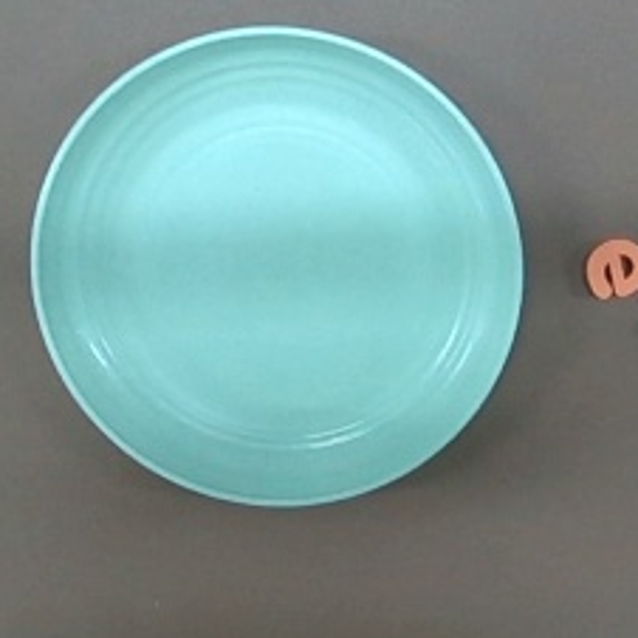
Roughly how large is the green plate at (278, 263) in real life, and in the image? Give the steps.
True size ≈ 19.6 cm
Edge pixels: (32, 266), (520, 266)
Size in pixels = 520 - 32 = 488 px
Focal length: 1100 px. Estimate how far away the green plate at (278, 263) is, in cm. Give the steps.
Depth = focal length * true size / size in pixels = 1100 * 19.6 / 488 = 44.2 cm
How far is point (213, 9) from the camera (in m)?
0.436
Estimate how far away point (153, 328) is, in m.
0.466
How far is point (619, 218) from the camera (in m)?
0.458
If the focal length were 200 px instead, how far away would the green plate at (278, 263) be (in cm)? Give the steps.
Depth = focal length * true size / size in pixels = 200 * 19.6 / 488 = 8.0 cm
